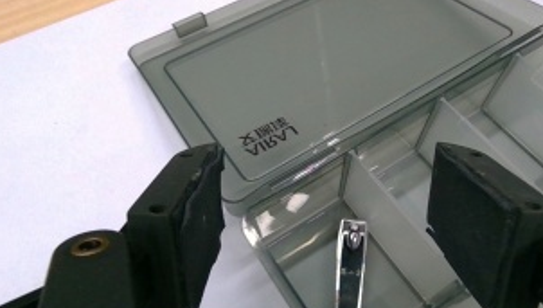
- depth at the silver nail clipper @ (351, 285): 15.8cm
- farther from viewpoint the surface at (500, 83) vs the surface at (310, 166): The surface at (500, 83)
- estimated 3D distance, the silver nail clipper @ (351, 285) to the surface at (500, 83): 12.4cm
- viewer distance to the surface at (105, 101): 22.6cm
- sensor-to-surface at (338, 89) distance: 21.3cm
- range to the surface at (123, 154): 20.7cm
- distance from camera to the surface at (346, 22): 24.2cm
